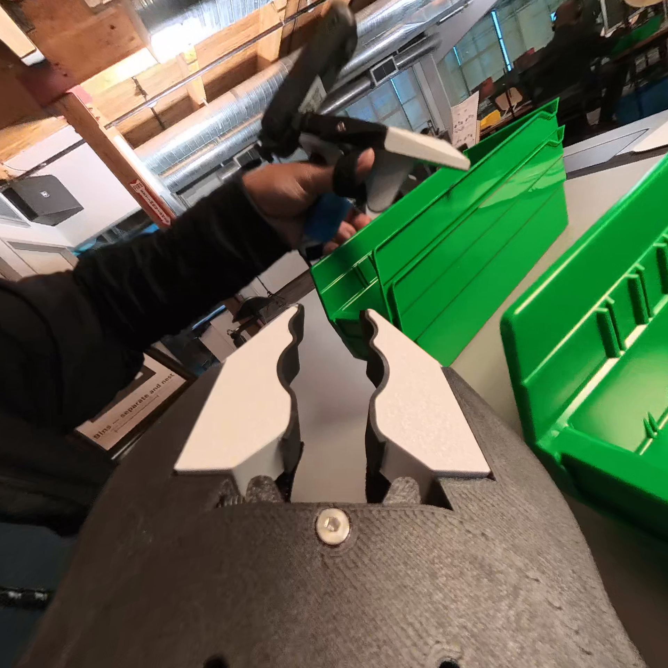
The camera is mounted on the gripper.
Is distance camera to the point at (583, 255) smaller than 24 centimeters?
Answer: yes
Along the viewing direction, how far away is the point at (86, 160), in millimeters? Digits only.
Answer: 3415
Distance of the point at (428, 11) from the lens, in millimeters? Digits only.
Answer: 4835
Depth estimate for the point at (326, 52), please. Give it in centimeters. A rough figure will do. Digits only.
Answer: 23
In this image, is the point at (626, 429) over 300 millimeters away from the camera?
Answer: no
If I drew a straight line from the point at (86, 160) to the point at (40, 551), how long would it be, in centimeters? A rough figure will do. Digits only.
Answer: 484
